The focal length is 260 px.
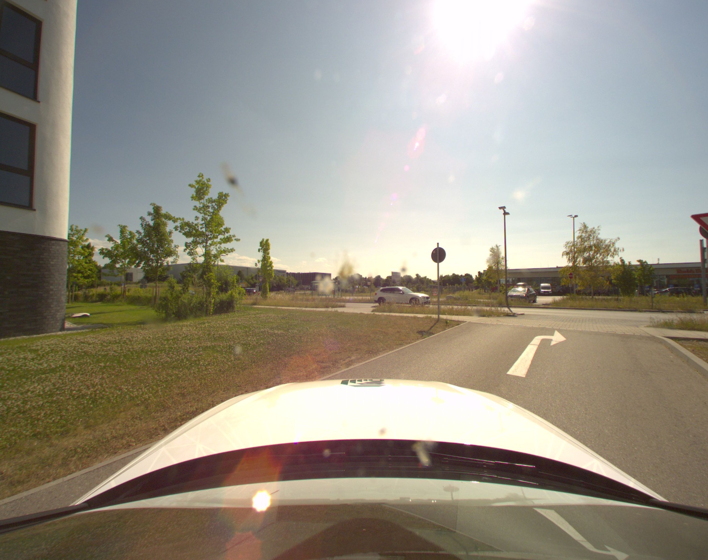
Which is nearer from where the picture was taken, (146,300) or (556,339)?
(556,339)

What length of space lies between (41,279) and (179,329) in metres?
4.27

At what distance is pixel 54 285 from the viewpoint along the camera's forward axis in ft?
26.6

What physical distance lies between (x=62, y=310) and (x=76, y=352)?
4.81m

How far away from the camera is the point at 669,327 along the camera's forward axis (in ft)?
28.2

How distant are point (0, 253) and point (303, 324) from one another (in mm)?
8315

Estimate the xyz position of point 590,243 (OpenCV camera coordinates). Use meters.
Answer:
(23.67, -3.52, 27.07)

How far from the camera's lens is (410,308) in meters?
15.1

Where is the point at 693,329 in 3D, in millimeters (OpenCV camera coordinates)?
(10482, 1574, 8293)

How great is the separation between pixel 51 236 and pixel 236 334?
676 centimetres

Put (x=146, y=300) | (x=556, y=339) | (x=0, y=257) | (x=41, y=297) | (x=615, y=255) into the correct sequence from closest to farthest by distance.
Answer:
1. (x=556, y=339)
2. (x=0, y=257)
3. (x=41, y=297)
4. (x=146, y=300)
5. (x=615, y=255)

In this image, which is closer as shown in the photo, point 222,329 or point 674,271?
point 222,329

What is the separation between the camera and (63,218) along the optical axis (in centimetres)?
839

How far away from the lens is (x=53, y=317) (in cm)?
807

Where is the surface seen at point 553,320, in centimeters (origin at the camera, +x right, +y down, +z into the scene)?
(779, 167, 1062)

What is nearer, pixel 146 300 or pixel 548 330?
pixel 548 330

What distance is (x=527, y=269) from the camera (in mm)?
64708

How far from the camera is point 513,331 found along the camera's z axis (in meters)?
7.53

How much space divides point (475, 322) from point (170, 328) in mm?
9969

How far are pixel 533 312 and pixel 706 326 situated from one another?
6773 mm

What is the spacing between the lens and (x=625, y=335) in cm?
684

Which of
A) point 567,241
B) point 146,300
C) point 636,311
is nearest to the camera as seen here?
point 636,311

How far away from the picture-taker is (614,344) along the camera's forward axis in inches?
235
